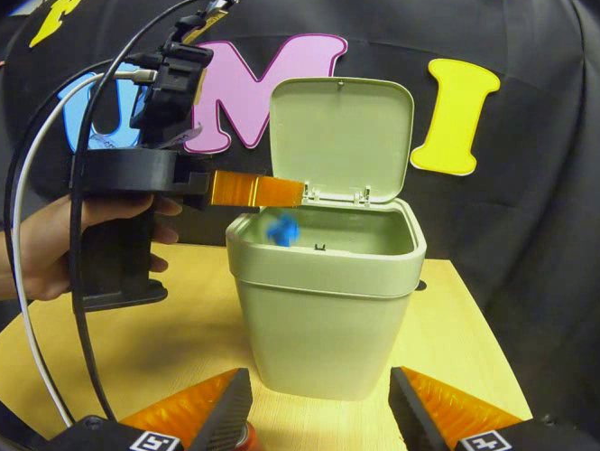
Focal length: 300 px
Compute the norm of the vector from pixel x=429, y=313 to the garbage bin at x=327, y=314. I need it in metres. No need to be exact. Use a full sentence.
The straight-line distance between pixel x=429, y=313 and the garbage bin at x=327, y=314 is 0.37 m.

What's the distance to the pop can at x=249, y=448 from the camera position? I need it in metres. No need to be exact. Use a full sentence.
Looking through the camera, the pop can at x=249, y=448 is about 0.21 m away.

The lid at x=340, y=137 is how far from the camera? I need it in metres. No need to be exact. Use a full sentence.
The lid at x=340, y=137 sits 0.38 m from the camera.

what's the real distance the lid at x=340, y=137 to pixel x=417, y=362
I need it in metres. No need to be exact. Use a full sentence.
The real-world distance between the lid at x=340, y=137 and pixel x=417, y=362 is approximately 0.42 m.

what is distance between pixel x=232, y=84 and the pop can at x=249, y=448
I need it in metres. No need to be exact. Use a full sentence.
Between pixel x=232, y=84 and the pop can at x=249, y=448, the distance is 0.68 m.

